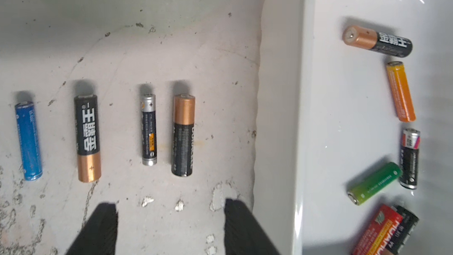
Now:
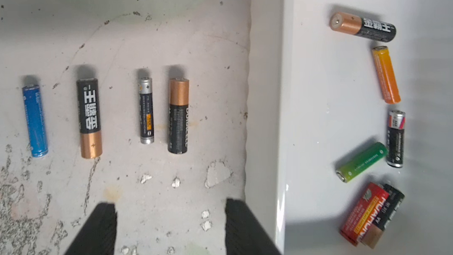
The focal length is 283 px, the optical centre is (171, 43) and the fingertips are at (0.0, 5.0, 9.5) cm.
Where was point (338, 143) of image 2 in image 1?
[350, 162]
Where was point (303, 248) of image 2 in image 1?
out of view
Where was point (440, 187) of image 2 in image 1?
out of view
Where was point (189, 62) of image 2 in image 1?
[195, 78]
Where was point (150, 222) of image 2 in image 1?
[151, 248]
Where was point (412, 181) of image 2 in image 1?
[426, 203]
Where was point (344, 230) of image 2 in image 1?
out of view
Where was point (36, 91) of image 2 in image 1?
[30, 109]
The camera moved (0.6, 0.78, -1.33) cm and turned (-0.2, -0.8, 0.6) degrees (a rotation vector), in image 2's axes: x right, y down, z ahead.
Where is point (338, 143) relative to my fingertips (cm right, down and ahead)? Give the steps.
In image 1: (350, 162)
Lens distortion: small
With the camera's turn undone = (350, 162) rotated by (0.2, 0.8, -0.6) degrees = (357, 160)
Shift in x = 357 - 338 = 19 px
Pixels from centre = 357 - 171 = 186 px
Depth = (focal length * move right - pixels from centre * move ahead) / shift = (283 * 0.6 - 186 * (-1.33)) / 19 = (169.8 - (-247.38)) / 19 = 417.18 / 19 = 22.0 cm
Right of the camera ~ 13.1 cm
Down from the camera ~ 7.2 cm
From the fingertips = (right, down, depth) - fingertips = (13.1, 7.2, 22.0) - (0.0, 5.0, 9.5) = (13.1, 2.2, 12.5) cm
Is that point where the fingertips would close? no
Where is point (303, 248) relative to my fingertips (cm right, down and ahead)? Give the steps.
In image 1: out of view, so can't triangulate
Estimated depth ~ 22.0 cm
Right of the camera ~ 10.4 cm
Down from the camera ~ 15.0 cm
From the fingertips = (right, down, depth) - fingertips = (10.4, 15.0, 22.0) - (0.0, 5.0, 9.5) = (10.4, 10.0, 12.5) cm
Is that point where the fingertips would close? no
